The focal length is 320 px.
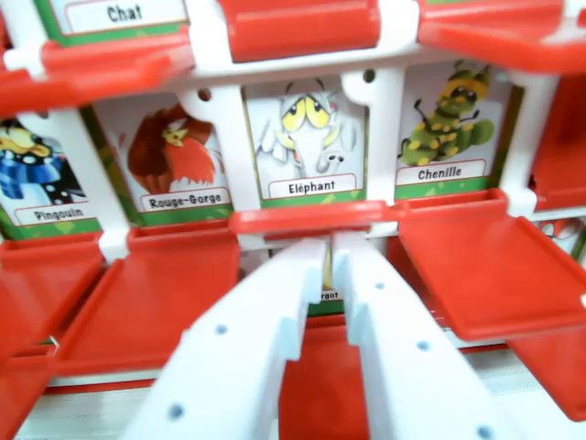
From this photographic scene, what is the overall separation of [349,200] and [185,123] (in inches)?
1.70

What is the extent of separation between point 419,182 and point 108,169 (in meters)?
0.074

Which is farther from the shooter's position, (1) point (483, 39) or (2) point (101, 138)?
(2) point (101, 138)

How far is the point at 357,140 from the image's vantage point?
0.073m

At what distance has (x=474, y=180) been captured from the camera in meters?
0.080

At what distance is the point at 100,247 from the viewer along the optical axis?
7.4 centimetres

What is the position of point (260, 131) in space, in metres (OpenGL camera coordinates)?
(-0.008, 0.017, -0.071)

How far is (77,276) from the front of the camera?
0.068 m

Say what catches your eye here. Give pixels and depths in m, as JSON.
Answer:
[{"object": "Chat card", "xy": [123, 14], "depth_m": 0.058}, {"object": "Pingouin card", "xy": [37, 170], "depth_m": 0.073}, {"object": "Chenille card", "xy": [449, 124], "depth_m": 0.072}, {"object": "Rouge-Gorge card", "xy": [173, 151], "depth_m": 0.073}]

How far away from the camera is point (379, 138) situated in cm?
6.8

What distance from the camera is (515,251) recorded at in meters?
0.064

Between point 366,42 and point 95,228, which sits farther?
point 95,228

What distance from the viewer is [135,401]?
11.1cm

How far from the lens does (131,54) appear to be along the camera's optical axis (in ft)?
0.176

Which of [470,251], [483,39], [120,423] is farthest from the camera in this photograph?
[120,423]

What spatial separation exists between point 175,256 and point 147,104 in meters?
0.033

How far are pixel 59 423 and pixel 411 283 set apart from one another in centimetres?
13.1

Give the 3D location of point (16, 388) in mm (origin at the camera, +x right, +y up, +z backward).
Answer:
(-82, -53, -91)
